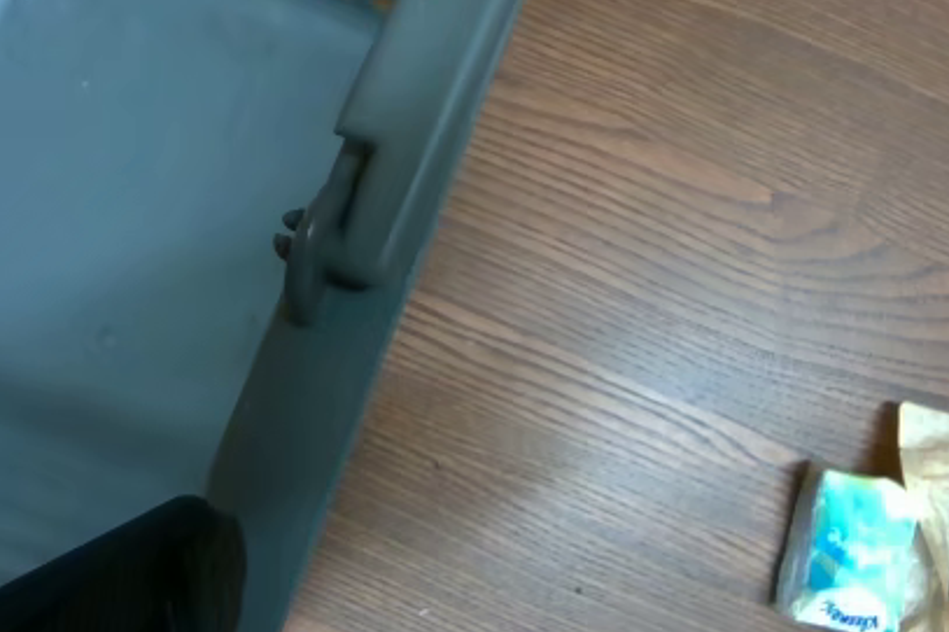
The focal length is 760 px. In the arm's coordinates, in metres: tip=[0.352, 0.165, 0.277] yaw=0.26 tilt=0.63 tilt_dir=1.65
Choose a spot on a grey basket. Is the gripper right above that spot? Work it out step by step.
Grey basket: pixel (129, 17)
Spot straight below the gripper: (514, 436)
Gap right in the picture ~ -0.185 m
Gap up in the picture ~ 0.191 m
Picture right, in the arm's axes = (cos(yaw), sin(yaw)) = (cos(0.26), sin(0.26)) = (0.966, 0.257)
Picture up, in the arm's axes = (-sin(yaw), cos(yaw)) = (-0.257, 0.966)
Move = gap right * picture right + gap up * picture up = -0.185 * (0.966, 0.257) + 0.191 * (-0.257, 0.966) = (-0.228, 0.137) m
Target = tip + move = (0.352, 0.165) + (-0.228, 0.137) = (0.124, 0.302) m
Length of the move = sqrt((-0.228)**2 + 0.137**2) = 0.266 m
Lined up (within 0.02 m)? 0.266 >= 0.02, so no
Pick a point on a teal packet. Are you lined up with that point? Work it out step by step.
Teal packet: pixel (849, 544)
Spot straight below the gripper: (514, 436)
Gap right in the picture ~ 0.155 m
Gap up in the picture ~ -0.048 m
Picture right, in the arm's axes = (cos(yaw), sin(yaw)) = (cos(0.26), sin(0.26)) = (0.966, 0.257)
Picture up, in the arm's axes = (-sin(yaw), cos(yaw)) = (-0.257, 0.966)
Move = gap right * picture right + gap up * picture up = 0.155 * (0.966, 0.257) + (-0.048) * (-0.257, 0.966) = (0.162, -0.007) m
Target = tip + move = (0.352, 0.165) + (0.162, -0.007) = (0.514, 0.158) m
Length of the move = sqrt(0.162**2 + (-0.007)**2) = 0.162 m
Lined up (within 0.02 m)? 0.162 >= 0.02, so no
